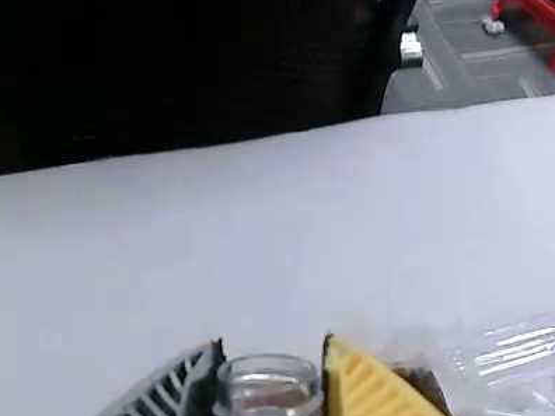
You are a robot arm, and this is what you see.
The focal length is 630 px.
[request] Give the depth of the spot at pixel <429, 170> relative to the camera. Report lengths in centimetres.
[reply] 50.5
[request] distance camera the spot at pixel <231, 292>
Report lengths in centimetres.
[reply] 42.3
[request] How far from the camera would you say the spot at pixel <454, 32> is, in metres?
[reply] 1.893
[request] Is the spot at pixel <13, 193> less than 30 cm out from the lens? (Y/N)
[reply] N
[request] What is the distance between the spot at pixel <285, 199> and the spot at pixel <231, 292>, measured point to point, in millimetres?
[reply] 90
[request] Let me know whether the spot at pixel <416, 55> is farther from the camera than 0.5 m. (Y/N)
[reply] Y
